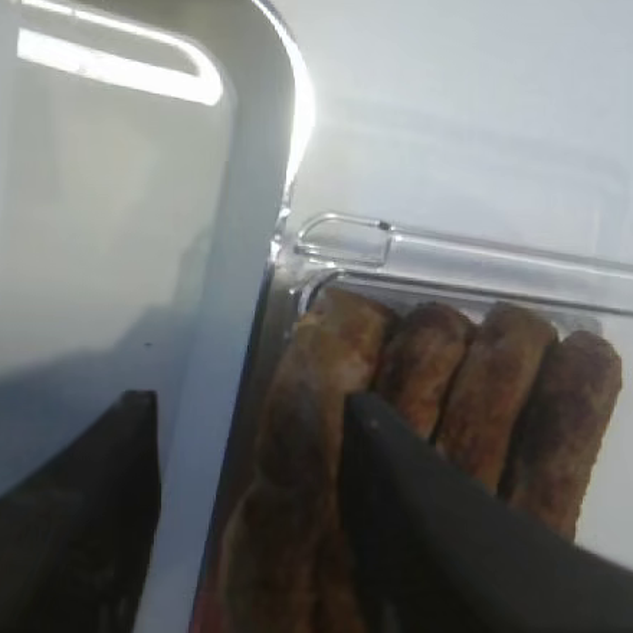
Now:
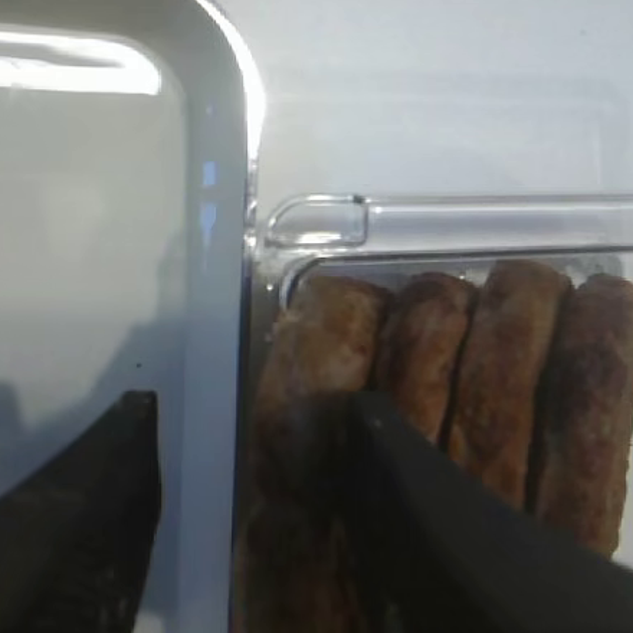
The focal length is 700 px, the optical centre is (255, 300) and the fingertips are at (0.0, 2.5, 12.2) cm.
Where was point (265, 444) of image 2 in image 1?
[273, 428]
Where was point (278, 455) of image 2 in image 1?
[283, 439]
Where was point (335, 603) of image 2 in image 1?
[311, 585]
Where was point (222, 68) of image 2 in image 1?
[278, 83]
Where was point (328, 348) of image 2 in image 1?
[341, 353]
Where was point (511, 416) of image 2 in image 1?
[490, 442]
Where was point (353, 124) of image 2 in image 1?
[386, 156]
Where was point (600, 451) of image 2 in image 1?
[563, 487]
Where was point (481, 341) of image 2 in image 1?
[473, 372]
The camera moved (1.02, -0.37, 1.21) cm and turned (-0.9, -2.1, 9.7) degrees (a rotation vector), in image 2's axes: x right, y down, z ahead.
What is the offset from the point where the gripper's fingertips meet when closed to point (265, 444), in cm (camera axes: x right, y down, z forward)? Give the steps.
Same point in image 1: (273, 428)
Lens distortion: small
With the camera's turn undone = (273, 428) rotated by (0.9, 2.1, -9.7) degrees = (319, 410)
Shift in x = 319 - 265 = 54 px
Pixels from centre = 319 - 255 = 64 px
Depth = (focal length · move right - pixels from centre · move ahead) / shift = (700 · 1.02 - 64 · 1.21) / 54 = (714 - 77.44) / 54 = 636.56 / 54 = 11.8 cm
Right of the camera = (x - centre x) · depth / focal length = (265 - 255) · 11.8 / 700 = 0.2 cm
Down from the camera = (y - centre y) · depth / focal length = (444 - 300) · 11.8 / 700 = 2.4 cm
Offset = (right, down, depth) - fingertips = (0.2, 2.4, 11.8) - (0.0, 2.5, 12.2) = (0.2, -0.1, -0.4) cm
Between the fingers? yes
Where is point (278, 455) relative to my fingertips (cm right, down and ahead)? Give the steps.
Same point in image 1: (283, 439)
Lens distortion: small
With the camera's turn undone = (283, 439) rotated by (0.9, 2.1, -9.7) degrees = (331, 419)
Shift in x = 331 - 278 = 53 px
Pixels from centre = 331 - 255 = 76 px
Depth = (focal length · move right - pixels from centre · move ahead) / shift = (700 · 1.02 - 76 · 1.21) / 53 = (714 - 91.96) / 53 = 622.04 / 53 = 11.7 cm
Right of the camera = (x - centre x) · depth / focal length = (278 - 255) · 11.7 / 700 = 0.4 cm
Down from the camera = (y - centre y) · depth / focal length = (455 - 300) · 11.7 / 700 = 2.6 cm
Offset = (right, down, depth) - fingertips = (0.4, 2.6, 11.7) - (0.0, 2.5, 12.2) = (0.4, 0.1, -0.5) cm
Between the fingers? yes
